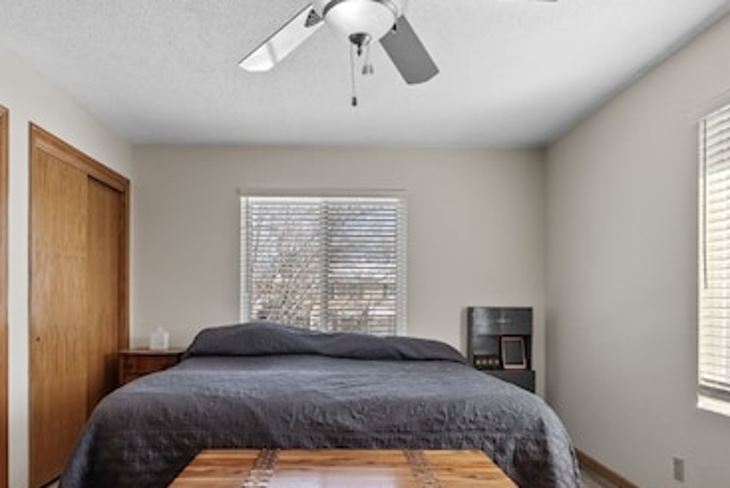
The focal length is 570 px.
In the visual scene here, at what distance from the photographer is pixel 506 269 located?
4700 millimetres

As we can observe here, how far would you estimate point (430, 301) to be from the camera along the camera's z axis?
4636 mm

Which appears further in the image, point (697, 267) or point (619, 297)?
point (619, 297)

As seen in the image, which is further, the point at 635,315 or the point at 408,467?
the point at 635,315

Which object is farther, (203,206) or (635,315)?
(203,206)

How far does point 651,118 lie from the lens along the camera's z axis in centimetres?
322

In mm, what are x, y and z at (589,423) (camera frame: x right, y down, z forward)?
(1520, 1224, 3810)

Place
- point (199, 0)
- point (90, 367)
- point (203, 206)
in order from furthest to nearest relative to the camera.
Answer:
1. point (203, 206)
2. point (90, 367)
3. point (199, 0)

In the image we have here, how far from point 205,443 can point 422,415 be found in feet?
2.74

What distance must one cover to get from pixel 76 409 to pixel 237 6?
2665 mm

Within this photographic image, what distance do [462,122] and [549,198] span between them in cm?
109

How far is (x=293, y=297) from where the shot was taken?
458cm

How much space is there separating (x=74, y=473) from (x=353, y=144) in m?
3.26

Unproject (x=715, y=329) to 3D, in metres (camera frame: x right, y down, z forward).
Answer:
(1.61, 0.40, 2.66)

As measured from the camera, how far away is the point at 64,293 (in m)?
3.45

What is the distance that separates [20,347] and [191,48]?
1.79 m

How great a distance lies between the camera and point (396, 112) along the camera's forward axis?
3.89 meters

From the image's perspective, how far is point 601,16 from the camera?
2.62 m

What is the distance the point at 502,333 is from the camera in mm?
4502

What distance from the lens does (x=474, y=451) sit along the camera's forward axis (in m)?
2.05

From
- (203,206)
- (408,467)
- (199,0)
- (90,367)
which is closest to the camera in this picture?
(408,467)

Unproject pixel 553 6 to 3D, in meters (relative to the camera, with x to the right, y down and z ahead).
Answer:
(0.79, -0.98, 2.54)

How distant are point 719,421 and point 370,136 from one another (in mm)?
2923
